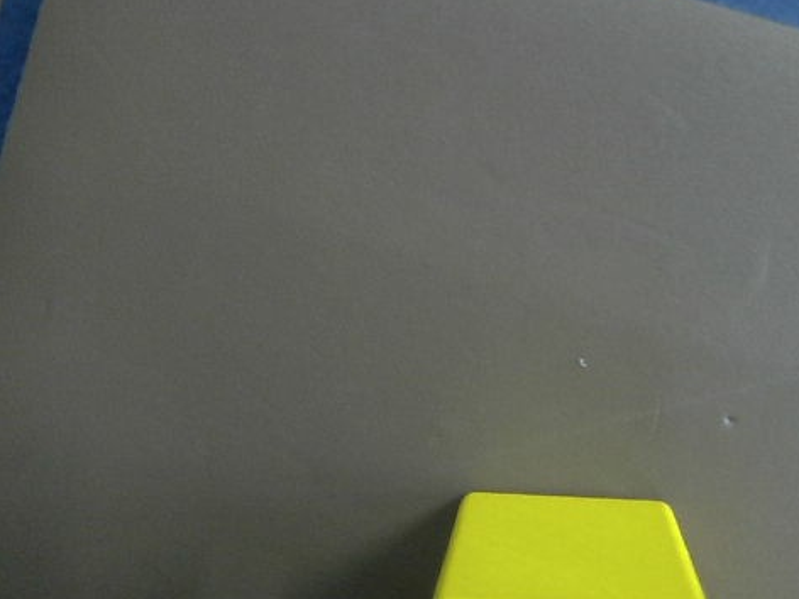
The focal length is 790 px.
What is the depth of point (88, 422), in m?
0.190
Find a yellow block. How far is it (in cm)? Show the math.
Location: (522, 549)
Edge pixels: (449, 548), (684, 548)
Size in pixels = 684 - 449 = 235 px
Real size ~ 4.8 cm
Depth = focal length * real size / size in pixels = 790 * 4.8 / 235 = 16.1 cm
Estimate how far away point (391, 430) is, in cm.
18.7
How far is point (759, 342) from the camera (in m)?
0.184
